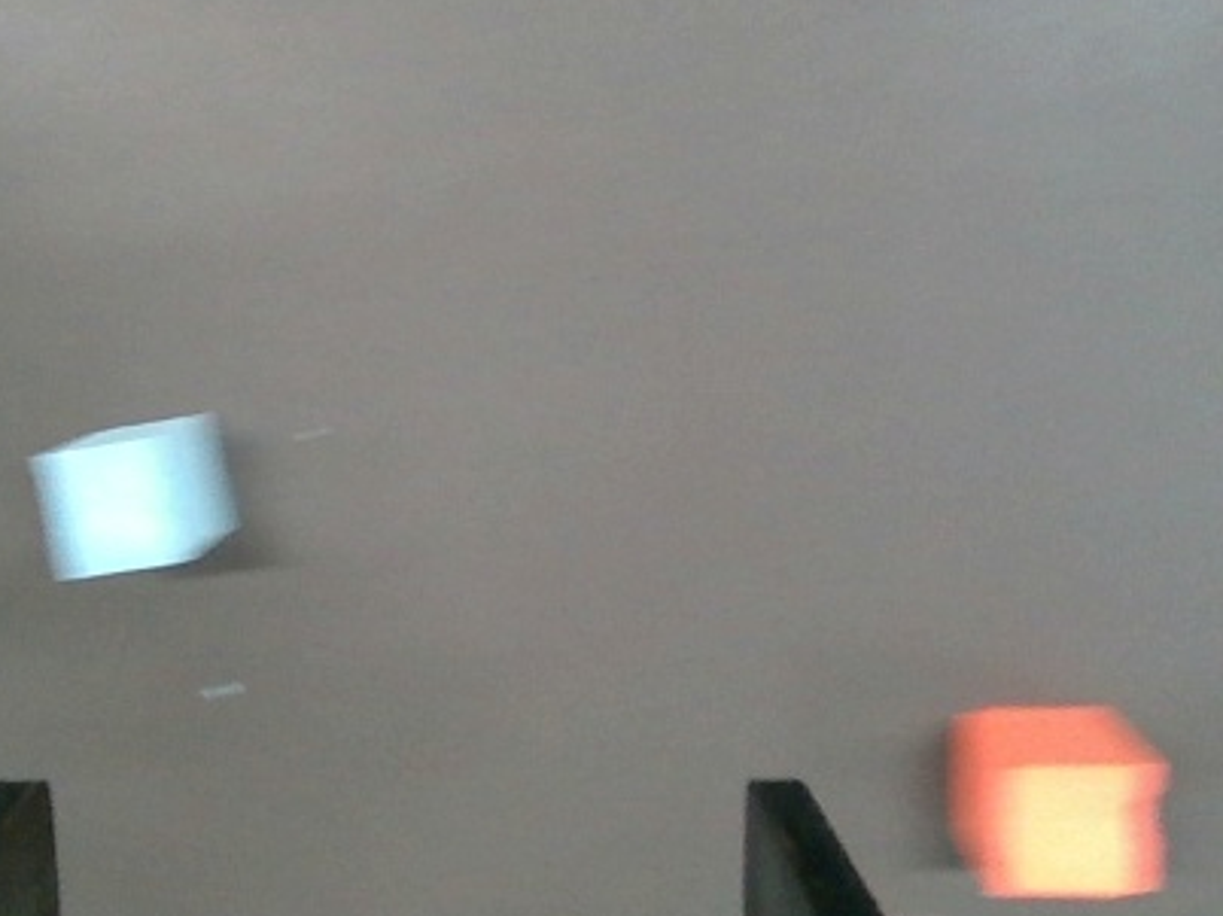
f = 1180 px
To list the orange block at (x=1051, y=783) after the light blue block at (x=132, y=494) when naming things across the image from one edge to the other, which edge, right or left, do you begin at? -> Left.
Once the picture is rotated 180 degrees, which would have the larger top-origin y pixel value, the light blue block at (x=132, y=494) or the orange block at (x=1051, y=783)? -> The light blue block.
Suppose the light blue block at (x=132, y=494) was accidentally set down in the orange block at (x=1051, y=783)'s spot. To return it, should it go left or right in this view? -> Left.
